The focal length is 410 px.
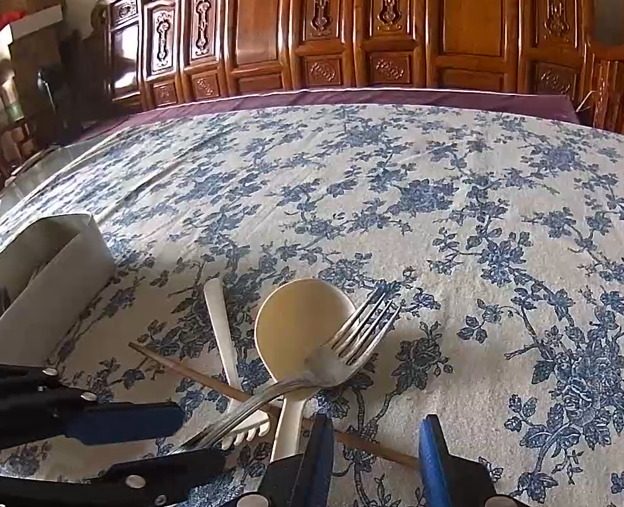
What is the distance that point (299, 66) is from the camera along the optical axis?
1.28m

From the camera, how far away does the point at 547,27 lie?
893 millimetres

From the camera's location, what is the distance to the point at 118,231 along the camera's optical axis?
0.40 meters

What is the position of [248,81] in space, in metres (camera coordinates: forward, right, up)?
(1.376, -0.243, 0.624)

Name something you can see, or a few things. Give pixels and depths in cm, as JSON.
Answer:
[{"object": "white organizer tray", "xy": [40, 285], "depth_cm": 25.5}]

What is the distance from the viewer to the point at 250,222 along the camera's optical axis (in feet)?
1.15

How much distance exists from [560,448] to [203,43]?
1636 mm

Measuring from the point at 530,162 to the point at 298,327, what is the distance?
1.053ft

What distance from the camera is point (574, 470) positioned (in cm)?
13.4

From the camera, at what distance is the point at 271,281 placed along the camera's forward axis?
0.919ft

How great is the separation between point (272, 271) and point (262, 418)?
124 mm

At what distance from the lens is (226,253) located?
318 millimetres

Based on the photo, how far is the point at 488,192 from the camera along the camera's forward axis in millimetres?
335

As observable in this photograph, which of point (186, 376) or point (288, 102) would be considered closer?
point (186, 376)

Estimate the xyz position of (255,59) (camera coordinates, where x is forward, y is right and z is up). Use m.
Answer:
(1.332, -0.218, 0.693)

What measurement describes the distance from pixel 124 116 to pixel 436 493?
193.2 centimetres

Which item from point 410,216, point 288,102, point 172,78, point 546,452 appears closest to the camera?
point 546,452

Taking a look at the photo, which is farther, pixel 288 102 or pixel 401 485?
pixel 288 102
